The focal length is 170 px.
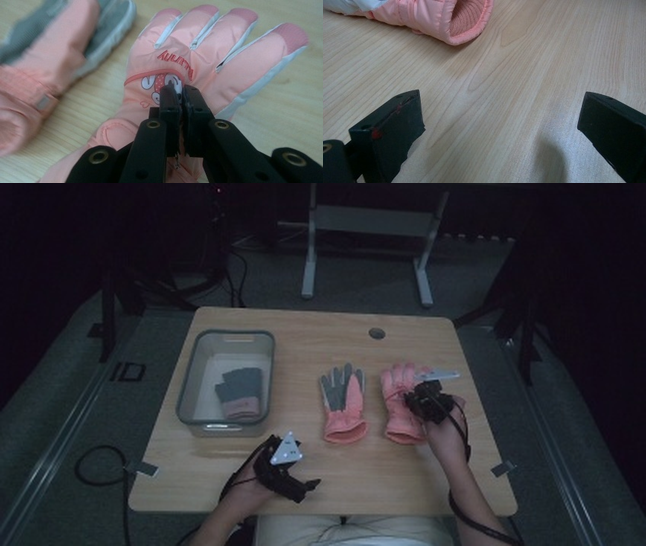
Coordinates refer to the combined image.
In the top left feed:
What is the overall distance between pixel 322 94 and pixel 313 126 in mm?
47

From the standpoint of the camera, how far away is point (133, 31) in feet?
0.708

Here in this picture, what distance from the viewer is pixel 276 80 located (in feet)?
0.649

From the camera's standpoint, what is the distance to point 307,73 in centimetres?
20.6

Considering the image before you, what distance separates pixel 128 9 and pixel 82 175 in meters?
0.185

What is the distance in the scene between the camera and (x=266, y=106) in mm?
182

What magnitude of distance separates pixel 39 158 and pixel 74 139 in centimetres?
3.2

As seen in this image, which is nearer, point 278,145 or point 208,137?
point 208,137

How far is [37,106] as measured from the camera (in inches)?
5.43

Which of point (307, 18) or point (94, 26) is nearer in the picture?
point (94, 26)

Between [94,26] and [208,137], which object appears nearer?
[208,137]

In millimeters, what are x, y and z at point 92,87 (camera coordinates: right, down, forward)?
(-74, -4, 178)

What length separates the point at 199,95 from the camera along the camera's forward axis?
0.299 ft

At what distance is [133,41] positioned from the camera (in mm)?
208

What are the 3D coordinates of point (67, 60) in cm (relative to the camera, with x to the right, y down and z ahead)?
(-8.3, -2.7, 14.5)

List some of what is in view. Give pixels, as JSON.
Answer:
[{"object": "pink padded glove", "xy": [197, 65]}]

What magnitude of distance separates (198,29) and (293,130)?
14.8 cm

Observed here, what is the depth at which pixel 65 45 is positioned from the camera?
142 mm
